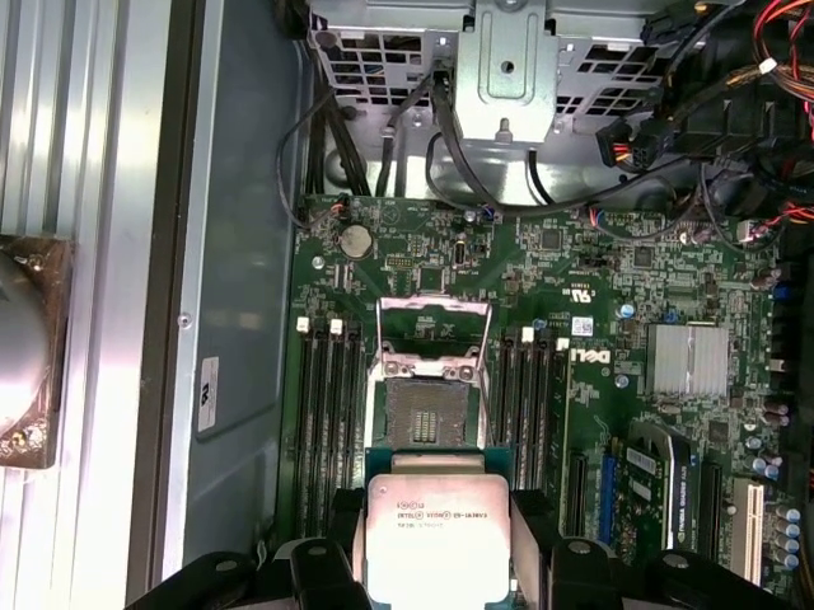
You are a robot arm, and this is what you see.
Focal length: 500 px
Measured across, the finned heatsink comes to 1.8 inches.
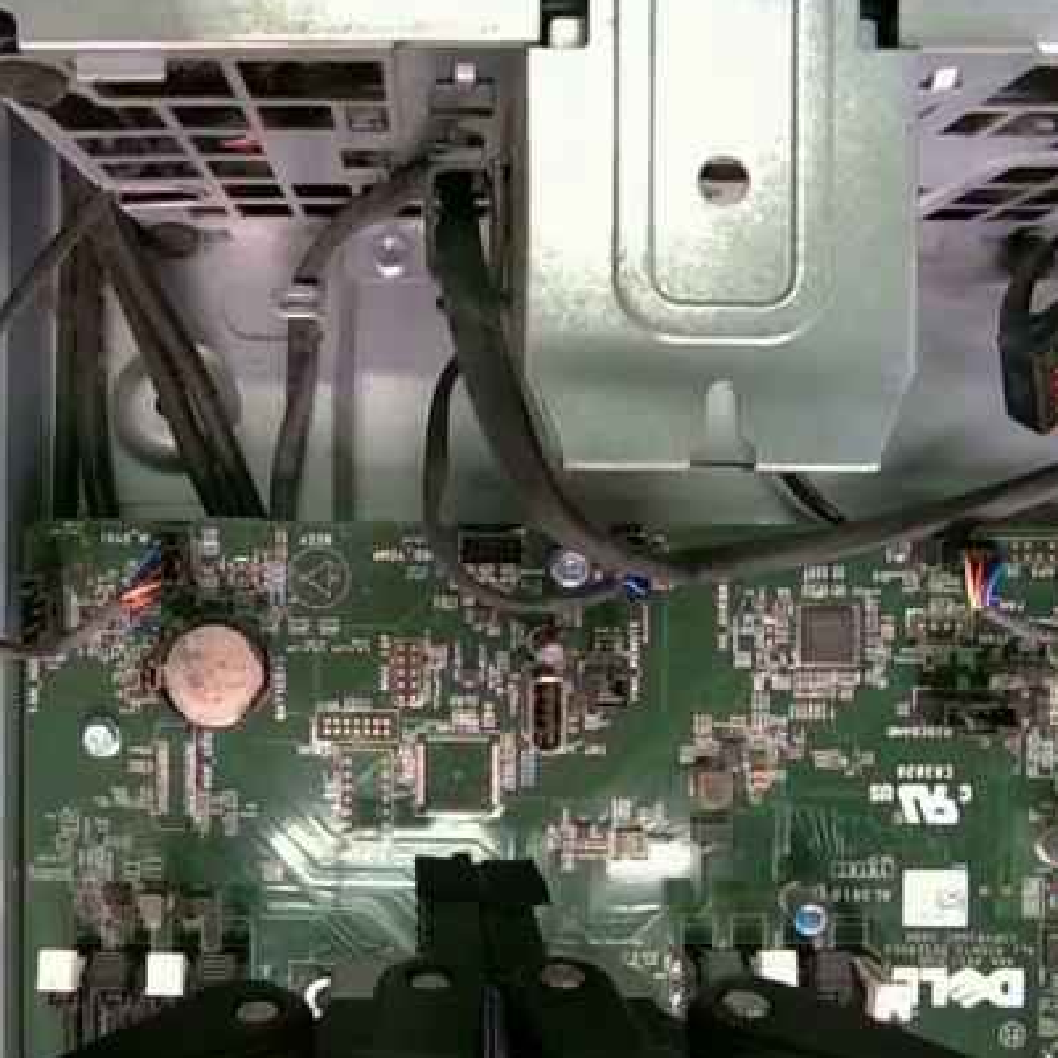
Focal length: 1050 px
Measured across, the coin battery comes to 0.9 inches.
